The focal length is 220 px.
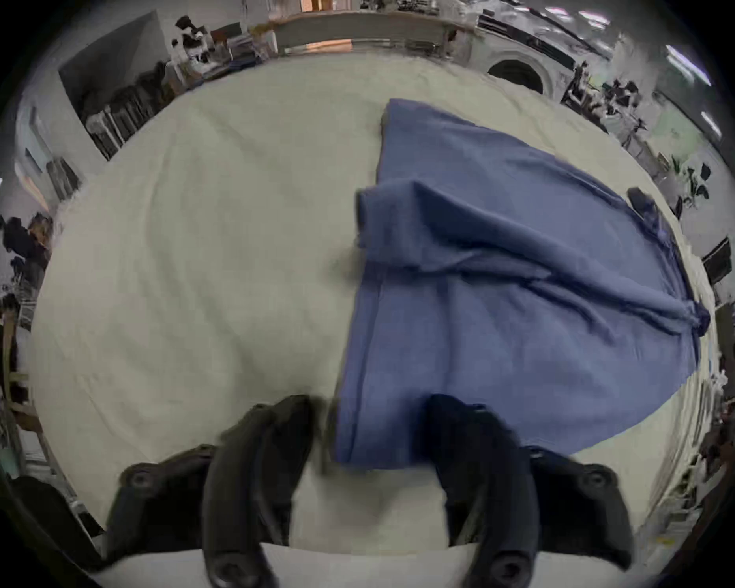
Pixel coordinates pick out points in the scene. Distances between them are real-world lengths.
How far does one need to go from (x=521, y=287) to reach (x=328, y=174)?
6.88 inches

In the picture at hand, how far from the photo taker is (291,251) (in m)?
0.124

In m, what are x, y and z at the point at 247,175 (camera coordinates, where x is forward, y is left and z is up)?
(0.147, 0.095, 0.094)

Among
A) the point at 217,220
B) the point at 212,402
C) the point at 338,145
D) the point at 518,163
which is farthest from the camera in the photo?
the point at 518,163

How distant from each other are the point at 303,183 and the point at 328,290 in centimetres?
8.1

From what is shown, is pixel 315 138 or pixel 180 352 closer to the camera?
pixel 180 352

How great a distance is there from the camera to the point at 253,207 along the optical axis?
134mm

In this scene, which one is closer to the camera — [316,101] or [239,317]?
[239,317]

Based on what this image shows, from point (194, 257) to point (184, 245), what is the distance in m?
0.019

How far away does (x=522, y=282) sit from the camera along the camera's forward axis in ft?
0.521

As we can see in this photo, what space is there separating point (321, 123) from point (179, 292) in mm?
193

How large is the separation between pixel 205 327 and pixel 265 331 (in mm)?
39

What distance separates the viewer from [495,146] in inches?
7.63

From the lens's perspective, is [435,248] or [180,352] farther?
[435,248]

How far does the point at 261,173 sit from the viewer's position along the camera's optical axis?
0.482 feet

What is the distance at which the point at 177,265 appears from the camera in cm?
11.9

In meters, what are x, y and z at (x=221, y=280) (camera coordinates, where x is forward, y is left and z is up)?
(0.115, 0.086, 0.008)

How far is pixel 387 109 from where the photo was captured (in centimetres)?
17.1

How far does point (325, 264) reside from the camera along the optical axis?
12.4 cm

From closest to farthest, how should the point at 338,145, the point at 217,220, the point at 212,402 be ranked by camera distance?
the point at 212,402 → the point at 217,220 → the point at 338,145

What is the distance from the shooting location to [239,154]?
0.160 metres

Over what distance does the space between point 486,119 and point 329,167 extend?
0.229m

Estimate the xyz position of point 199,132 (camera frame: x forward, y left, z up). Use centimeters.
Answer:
(19.2, 22.3, 21.7)
